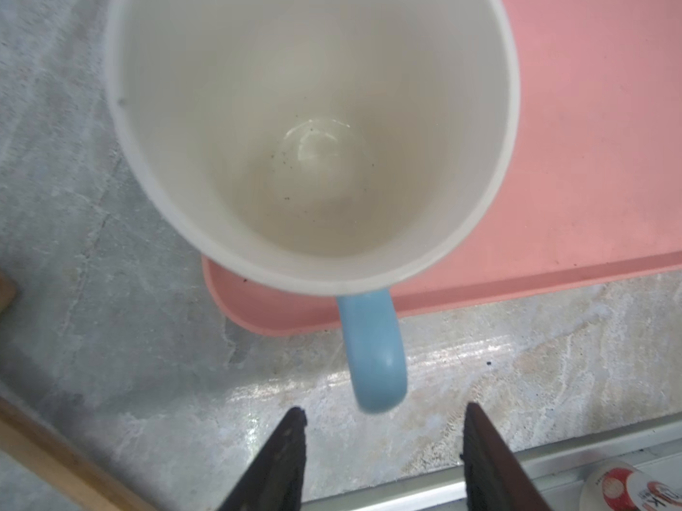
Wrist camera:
Would a gripper nudging the pink tray near <649, 118> straight to the image's vertical midline push it left or right?
a) left
b) right
-> a) left
Pulling the pink tray near <649, 118> toward the side edge of the photo it's closest to: left or right?
a) right
b) left
-> a) right
